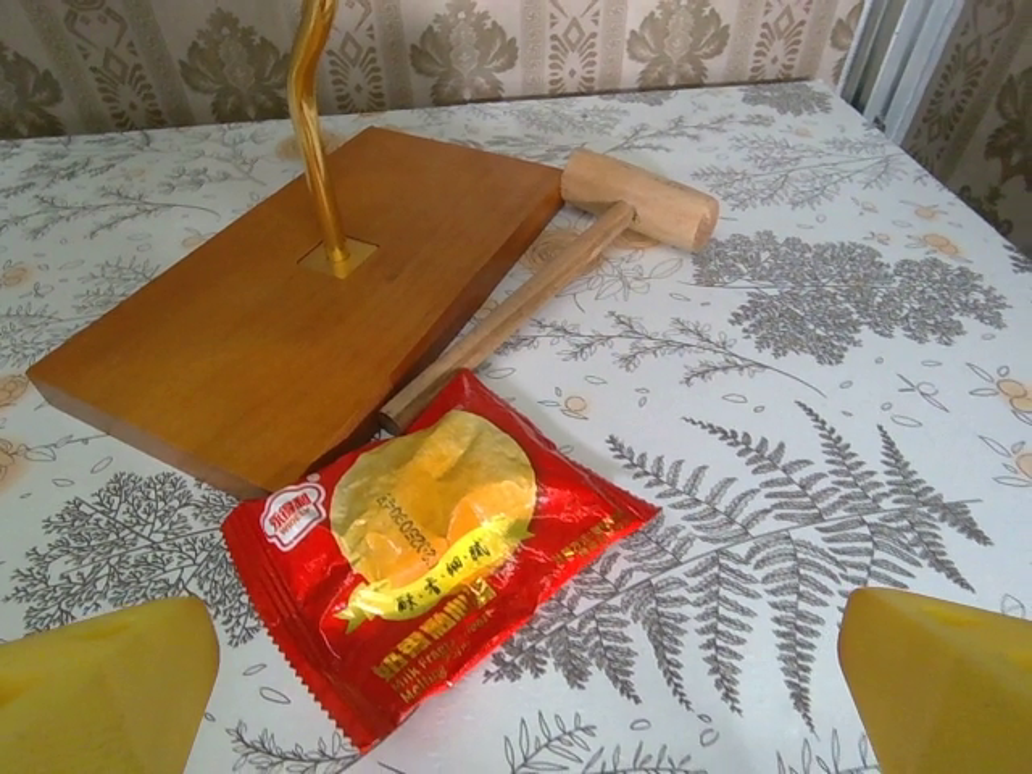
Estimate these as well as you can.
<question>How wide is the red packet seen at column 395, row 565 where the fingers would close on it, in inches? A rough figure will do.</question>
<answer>I'd estimate 4 in.</answer>
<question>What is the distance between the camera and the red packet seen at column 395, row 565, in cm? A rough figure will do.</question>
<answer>I'd estimate 17 cm.</answer>
